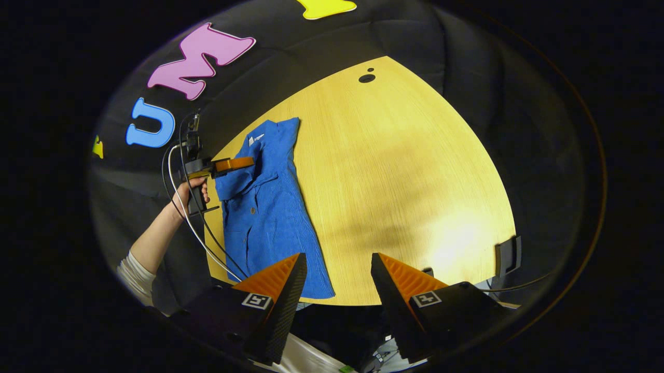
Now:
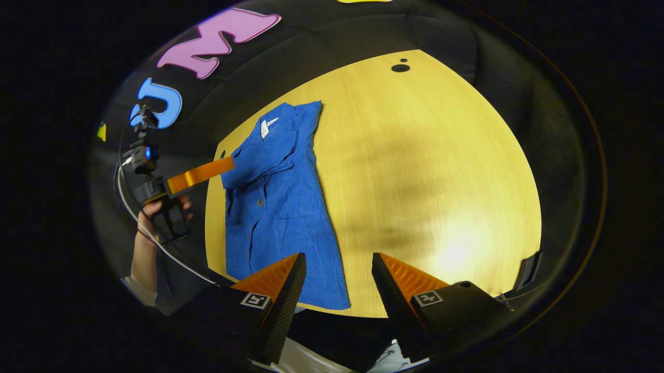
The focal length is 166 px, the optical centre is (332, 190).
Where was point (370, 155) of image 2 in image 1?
[339, 162]
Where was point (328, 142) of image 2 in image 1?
[305, 154]
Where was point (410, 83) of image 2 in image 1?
[376, 91]
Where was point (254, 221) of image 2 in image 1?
[249, 227]
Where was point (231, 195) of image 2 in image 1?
[227, 206]
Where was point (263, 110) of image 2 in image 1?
[249, 127]
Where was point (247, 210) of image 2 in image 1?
[241, 218]
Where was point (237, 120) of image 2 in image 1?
[227, 137]
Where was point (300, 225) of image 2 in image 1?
[286, 226]
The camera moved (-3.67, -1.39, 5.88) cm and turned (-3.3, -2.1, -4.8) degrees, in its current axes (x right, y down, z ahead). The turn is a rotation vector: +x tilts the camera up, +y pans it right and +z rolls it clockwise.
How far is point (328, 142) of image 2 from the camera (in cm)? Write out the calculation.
Match in image 1: (305, 154)
Lens distortion: too large to triangulate
Estimated depth: about 35.6 cm
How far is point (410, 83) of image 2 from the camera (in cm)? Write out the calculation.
Match in image 1: (376, 91)
Lens distortion: too large to triangulate
Estimated depth: about 28.7 cm
